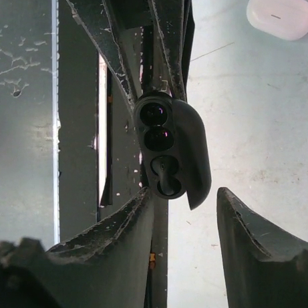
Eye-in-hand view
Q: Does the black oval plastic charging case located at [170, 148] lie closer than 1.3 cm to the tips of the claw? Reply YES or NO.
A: NO
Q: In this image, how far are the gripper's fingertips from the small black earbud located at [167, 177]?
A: 17 mm
